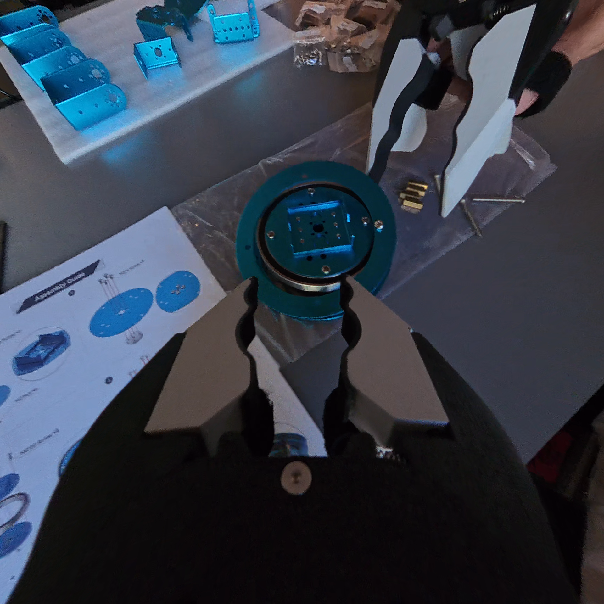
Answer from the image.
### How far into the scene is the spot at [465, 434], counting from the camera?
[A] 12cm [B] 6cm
[B] 6cm

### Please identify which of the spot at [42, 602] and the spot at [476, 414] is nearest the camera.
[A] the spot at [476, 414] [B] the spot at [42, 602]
[B] the spot at [42, 602]

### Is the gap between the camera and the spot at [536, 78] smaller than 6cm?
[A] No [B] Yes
[A] No

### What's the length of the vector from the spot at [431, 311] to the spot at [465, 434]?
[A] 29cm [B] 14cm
[B] 14cm

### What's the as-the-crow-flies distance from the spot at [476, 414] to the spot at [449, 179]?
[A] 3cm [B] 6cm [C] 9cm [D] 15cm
[D] 15cm

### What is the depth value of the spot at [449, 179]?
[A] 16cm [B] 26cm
[A] 16cm

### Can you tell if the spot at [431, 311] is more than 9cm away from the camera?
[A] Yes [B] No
[A] Yes

